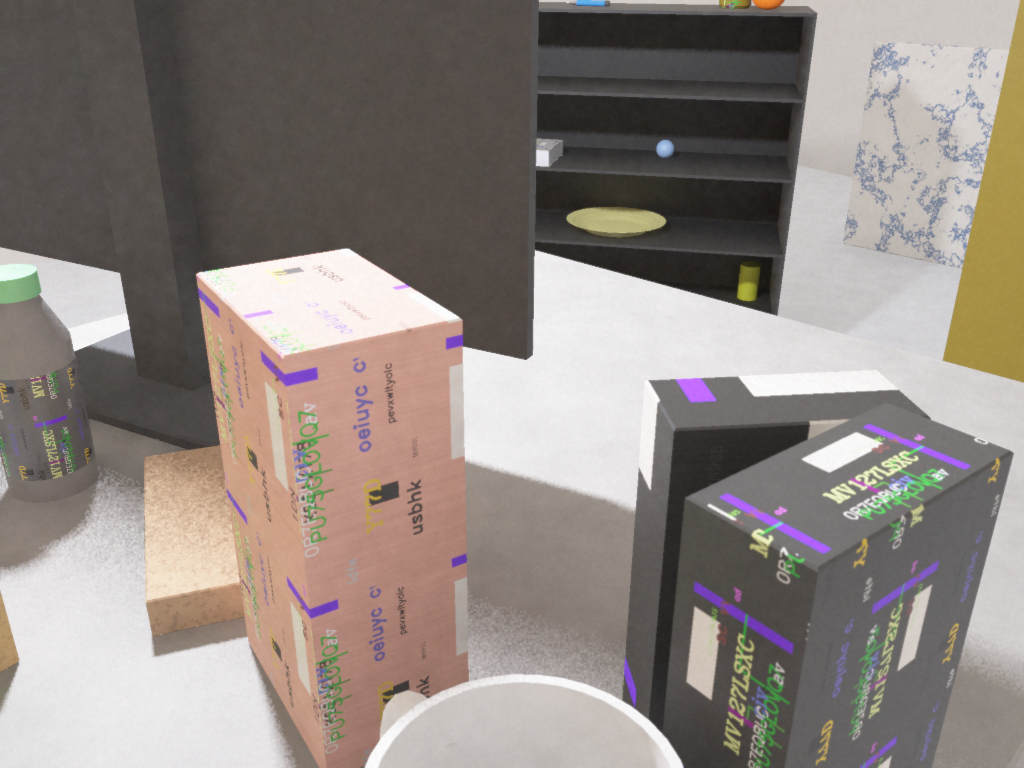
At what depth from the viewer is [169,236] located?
2.049 ft

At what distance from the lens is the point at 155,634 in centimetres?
44.8

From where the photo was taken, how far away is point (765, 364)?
0.75 m

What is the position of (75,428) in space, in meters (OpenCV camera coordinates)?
(-0.257, 0.026, 0.553)

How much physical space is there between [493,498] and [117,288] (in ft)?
8.23

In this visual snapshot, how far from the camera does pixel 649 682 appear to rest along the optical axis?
34.9 centimetres

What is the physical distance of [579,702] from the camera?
0.27 meters

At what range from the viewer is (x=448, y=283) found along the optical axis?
564mm

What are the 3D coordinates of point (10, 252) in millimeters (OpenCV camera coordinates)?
(-1565, -410, 2935)

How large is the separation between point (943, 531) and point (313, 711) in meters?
0.24

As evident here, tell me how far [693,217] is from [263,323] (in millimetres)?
2039

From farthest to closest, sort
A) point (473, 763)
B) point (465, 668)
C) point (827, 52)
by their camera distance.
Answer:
point (827, 52), point (465, 668), point (473, 763)

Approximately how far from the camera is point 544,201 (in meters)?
2.31

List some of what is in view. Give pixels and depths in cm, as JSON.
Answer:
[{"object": "bottle", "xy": [40, 397], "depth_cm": 53.1}, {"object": "box", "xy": [342, 486], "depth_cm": 32.3}]

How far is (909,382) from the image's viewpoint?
716 millimetres

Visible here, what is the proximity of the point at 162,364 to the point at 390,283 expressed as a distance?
381 millimetres

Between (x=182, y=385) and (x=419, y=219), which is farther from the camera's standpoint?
(x=182, y=385)

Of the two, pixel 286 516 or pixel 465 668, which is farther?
pixel 465 668
